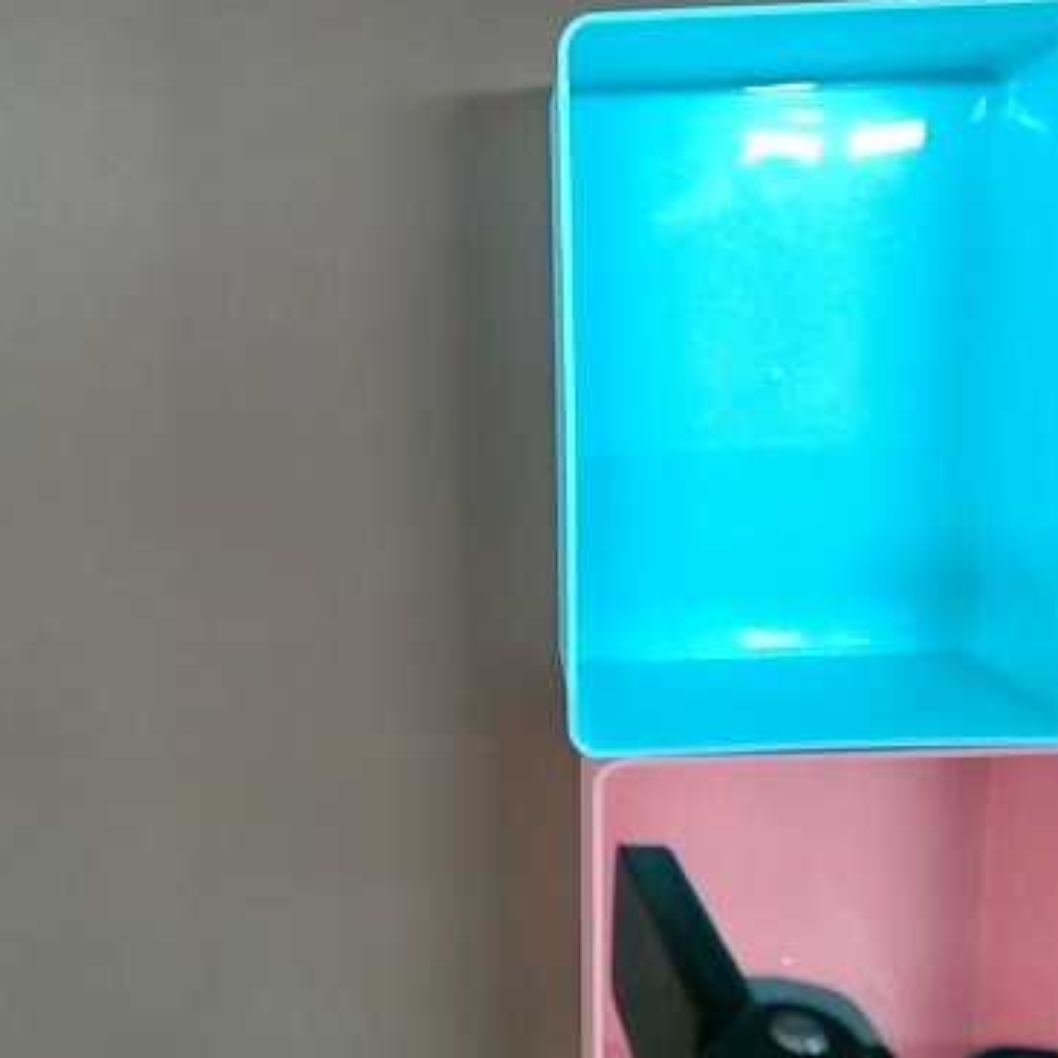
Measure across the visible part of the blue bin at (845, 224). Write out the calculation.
True size ≈ 31.7 cm
Opposite edges: (851, 5), (864, 747)
Apparent size = √((864 − 851)² + (747 − 5)²) = 742 px
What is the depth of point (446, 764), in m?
0.602
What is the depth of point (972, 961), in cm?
60.5
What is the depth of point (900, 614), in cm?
58.0
